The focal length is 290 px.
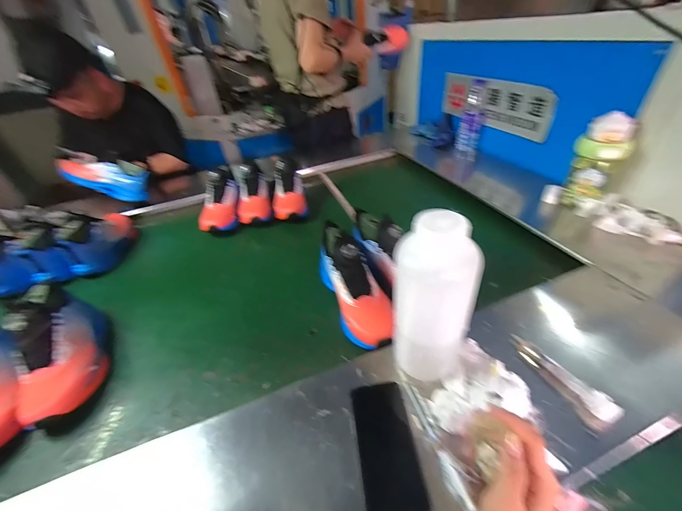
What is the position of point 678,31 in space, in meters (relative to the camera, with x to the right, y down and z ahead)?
(0.605, -0.401, 0.514)

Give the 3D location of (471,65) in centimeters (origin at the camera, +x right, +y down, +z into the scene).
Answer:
(47.6, -69.6, 105.0)

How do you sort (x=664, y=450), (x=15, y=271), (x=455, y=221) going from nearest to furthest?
1. (x=455, y=221)
2. (x=15, y=271)
3. (x=664, y=450)

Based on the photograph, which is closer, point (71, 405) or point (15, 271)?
point (71, 405)

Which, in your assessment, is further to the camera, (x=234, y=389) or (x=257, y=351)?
(x=257, y=351)

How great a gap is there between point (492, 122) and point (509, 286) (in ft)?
2.057

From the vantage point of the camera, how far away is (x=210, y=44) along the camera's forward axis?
6.273ft

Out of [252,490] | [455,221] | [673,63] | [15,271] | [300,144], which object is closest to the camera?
[455,221]

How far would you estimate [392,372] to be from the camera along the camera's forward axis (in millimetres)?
438

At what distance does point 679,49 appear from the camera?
0.524m

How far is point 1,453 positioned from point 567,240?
1173 millimetres

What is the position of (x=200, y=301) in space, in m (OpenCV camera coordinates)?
(-0.315, 0.103, 0.647)

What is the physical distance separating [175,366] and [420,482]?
455mm

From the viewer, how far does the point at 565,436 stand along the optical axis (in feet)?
1.179

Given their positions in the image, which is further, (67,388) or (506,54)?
(506,54)

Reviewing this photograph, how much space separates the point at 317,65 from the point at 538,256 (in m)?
0.953

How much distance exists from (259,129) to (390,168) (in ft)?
2.804

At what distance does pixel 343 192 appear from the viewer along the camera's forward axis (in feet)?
3.383

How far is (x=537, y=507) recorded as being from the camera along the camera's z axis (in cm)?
24.9

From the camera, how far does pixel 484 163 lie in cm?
106.7

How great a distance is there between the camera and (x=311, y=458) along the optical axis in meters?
0.362

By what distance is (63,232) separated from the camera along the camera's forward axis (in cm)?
70.3

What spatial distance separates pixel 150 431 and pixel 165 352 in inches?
6.13
